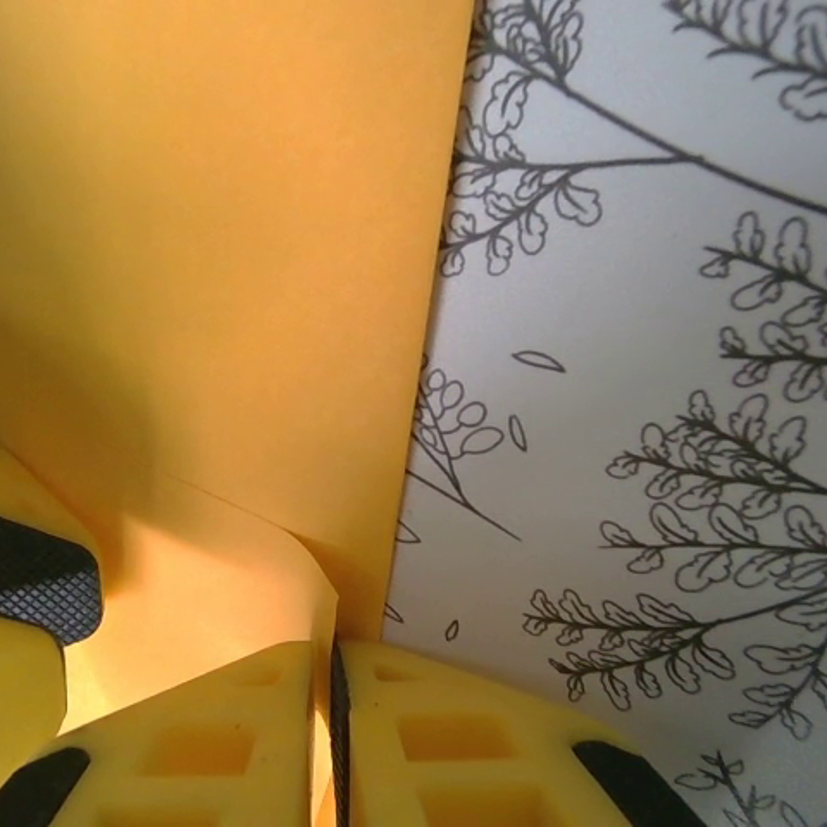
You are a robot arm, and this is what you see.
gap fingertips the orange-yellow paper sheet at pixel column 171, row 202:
6.5 centimeters
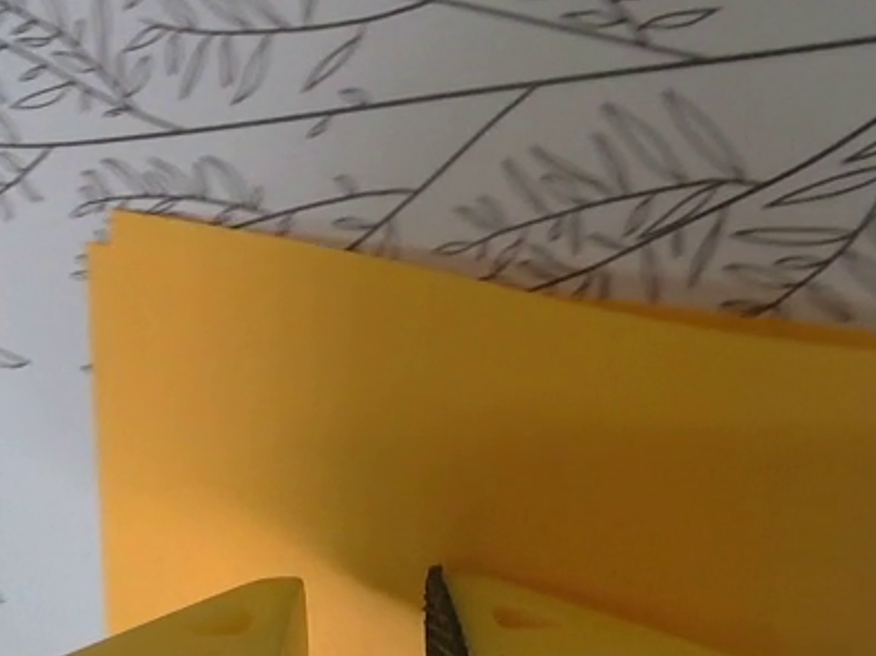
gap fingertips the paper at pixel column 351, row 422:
2.1 centimeters
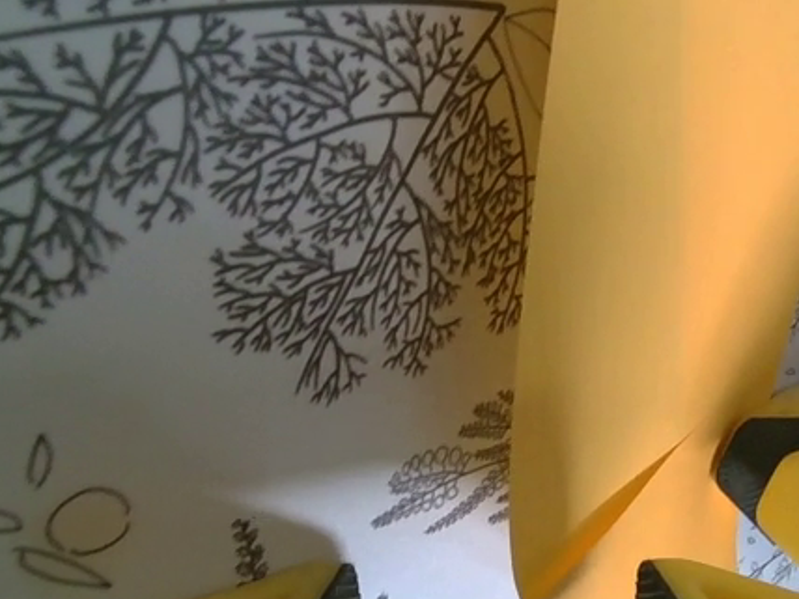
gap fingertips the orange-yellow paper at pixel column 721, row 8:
8.3 centimeters
